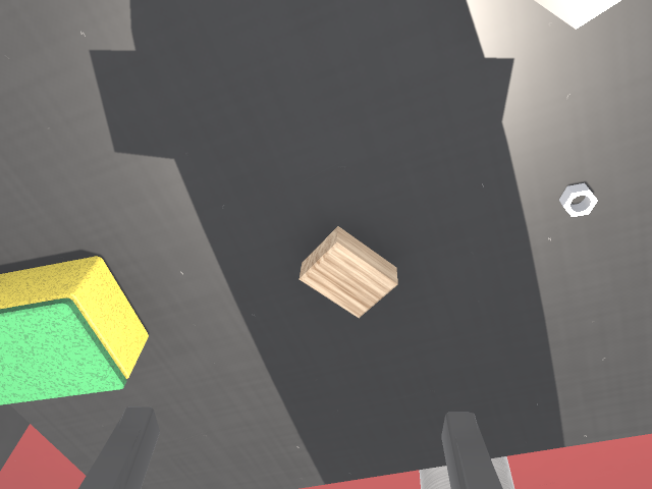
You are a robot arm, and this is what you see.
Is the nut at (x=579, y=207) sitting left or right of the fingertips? Right, as far as I can tell.
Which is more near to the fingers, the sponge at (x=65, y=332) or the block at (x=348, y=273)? Pretty sure it's the block.
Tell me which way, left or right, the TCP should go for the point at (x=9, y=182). That's left.
